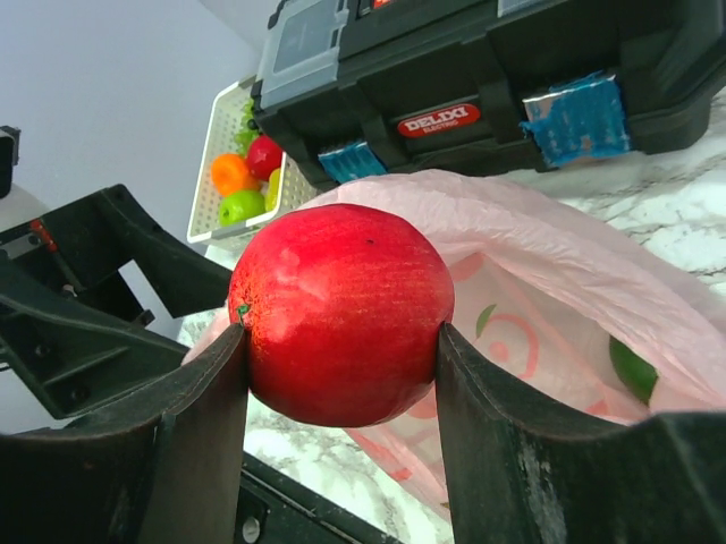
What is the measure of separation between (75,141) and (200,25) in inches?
12.85

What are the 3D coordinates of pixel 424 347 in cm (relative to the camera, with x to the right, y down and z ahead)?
(1.7, 2.1, 12.9)

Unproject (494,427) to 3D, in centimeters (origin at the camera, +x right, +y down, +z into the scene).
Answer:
(2.1, 2.5, 7.3)

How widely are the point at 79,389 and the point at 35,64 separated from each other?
638mm

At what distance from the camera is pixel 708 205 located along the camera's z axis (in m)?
0.38

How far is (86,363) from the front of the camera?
23.0cm

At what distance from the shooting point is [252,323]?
12.9cm

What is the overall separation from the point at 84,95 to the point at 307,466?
2.145 feet

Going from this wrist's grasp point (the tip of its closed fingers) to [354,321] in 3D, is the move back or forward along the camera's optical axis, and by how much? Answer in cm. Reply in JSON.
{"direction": "back", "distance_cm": 2.7}

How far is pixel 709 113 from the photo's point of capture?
37.2 cm

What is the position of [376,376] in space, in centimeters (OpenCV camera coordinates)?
(0.3, 2.8, 12.4)

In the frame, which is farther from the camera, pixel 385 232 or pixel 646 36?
pixel 646 36

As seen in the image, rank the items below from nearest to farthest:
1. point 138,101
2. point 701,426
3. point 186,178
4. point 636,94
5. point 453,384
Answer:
point 701,426
point 453,384
point 636,94
point 138,101
point 186,178

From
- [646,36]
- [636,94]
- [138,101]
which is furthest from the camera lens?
[138,101]

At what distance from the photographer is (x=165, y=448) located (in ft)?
0.23

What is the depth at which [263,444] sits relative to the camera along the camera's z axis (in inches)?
23.58

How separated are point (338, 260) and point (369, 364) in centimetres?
3.0

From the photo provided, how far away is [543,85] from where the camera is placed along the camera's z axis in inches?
13.38

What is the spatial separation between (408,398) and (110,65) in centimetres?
81.7

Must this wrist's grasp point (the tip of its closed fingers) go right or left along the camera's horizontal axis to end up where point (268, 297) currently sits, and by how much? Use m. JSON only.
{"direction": "left", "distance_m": 0.022}

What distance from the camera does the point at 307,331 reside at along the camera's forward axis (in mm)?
121

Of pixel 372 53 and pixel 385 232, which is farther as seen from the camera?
pixel 372 53

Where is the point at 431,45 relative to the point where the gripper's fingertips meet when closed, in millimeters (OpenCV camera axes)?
(57, -196, 192)

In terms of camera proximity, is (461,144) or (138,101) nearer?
(461,144)

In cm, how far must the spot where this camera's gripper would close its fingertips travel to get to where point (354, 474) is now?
41.3

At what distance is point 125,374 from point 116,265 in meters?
0.09

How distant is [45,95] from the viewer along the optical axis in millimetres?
654
